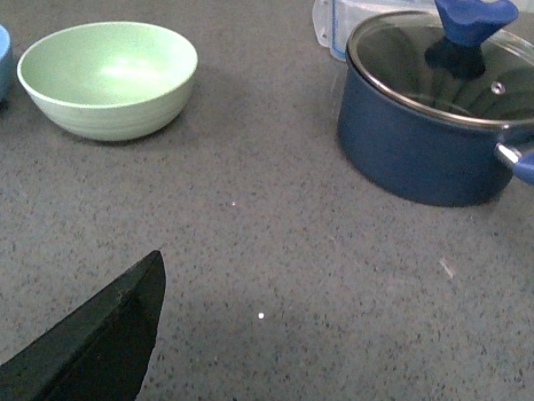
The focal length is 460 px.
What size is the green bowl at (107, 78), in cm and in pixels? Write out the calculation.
Real size ≈ 12.2 cm
Opposite edges: (20, 81), (193, 81)
Size in pixels = 193 - 20 = 173 px
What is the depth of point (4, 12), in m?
0.53
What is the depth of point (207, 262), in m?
0.29
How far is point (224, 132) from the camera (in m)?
0.40
